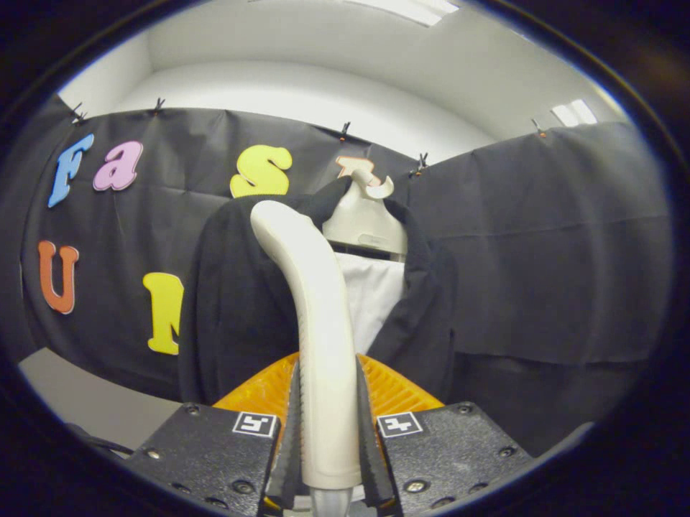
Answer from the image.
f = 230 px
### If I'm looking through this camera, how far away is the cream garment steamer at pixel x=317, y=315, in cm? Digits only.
11.1

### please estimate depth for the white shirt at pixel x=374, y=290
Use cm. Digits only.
27.6

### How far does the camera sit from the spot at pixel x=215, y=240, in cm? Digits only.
22.2

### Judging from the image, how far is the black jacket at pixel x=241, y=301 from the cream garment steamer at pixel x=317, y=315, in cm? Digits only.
12.6

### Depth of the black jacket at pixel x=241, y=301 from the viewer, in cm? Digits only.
20.3

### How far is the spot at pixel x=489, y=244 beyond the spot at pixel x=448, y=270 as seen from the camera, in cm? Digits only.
21.7

